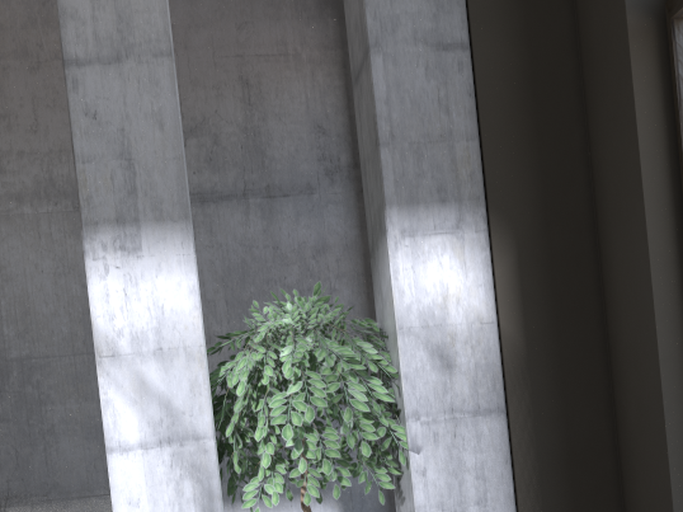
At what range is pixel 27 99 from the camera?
307 inches

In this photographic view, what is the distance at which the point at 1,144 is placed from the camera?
7.73 m

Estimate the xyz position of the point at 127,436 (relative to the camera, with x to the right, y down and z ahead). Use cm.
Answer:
(-80, 67, 419)

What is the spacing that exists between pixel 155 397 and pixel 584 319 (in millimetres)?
1717

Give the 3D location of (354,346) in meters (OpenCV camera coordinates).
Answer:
(0.05, 0.37, 4.58)

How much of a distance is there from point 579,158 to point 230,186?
3.71 meters

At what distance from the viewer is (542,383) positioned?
14.4 ft

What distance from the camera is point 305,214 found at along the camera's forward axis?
7.89m

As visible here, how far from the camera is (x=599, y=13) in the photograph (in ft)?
14.4

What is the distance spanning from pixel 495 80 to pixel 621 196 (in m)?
0.72

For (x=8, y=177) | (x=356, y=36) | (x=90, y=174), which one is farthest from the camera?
(x=8, y=177)

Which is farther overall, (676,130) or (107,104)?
(107,104)

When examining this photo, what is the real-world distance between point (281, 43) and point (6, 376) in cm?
292

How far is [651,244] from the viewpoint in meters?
4.01

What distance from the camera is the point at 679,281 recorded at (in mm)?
4001

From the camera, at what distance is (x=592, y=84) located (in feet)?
14.8

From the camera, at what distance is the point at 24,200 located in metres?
7.69

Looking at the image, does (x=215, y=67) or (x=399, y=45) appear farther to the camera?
(x=215, y=67)

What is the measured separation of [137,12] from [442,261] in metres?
1.47

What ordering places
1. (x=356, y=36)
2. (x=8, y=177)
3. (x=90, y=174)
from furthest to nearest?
(x=8, y=177) → (x=356, y=36) → (x=90, y=174)

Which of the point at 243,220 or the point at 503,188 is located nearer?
the point at 503,188

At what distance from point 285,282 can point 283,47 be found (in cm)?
161

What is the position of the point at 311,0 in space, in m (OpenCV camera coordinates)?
(-0.19, -1.72, 8.13)
